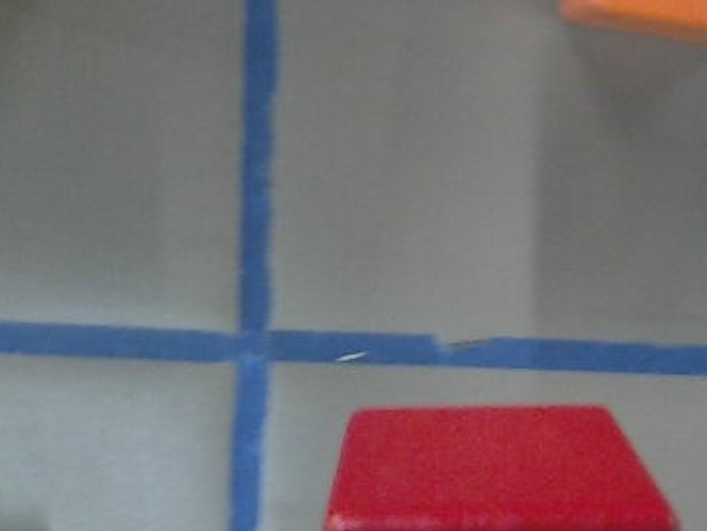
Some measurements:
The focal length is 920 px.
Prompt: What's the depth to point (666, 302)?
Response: It's 26.6 centimeters away.

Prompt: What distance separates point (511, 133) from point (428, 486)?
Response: Best guess: 14.7 centimeters.

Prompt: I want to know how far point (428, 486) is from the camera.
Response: It's 13.4 centimeters away.

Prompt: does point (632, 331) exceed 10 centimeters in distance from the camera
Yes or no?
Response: yes

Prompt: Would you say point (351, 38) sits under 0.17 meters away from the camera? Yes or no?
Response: no

